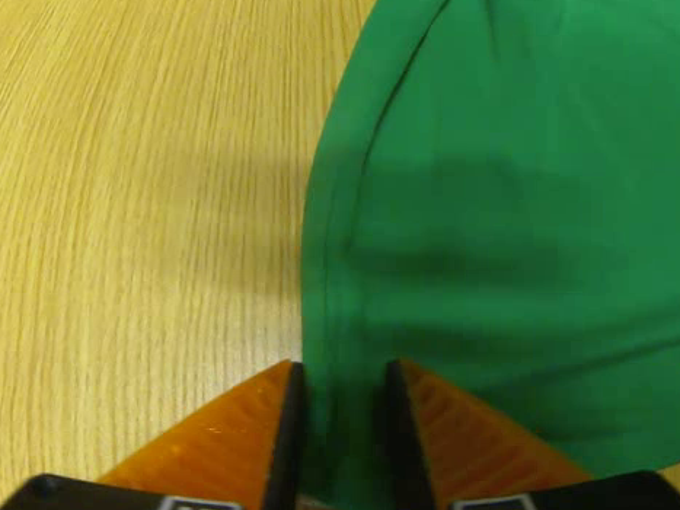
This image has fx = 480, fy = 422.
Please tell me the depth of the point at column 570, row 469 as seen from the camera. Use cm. Approx. 8.3 centimeters.
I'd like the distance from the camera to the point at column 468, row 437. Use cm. Approx. 9.8 centimeters.
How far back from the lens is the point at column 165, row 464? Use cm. Approx. 8.8 centimeters.
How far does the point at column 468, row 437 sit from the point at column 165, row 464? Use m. Approx. 0.067 meters.
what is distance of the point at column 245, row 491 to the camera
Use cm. Approx. 8.1 centimeters.
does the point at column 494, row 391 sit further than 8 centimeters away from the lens Yes.
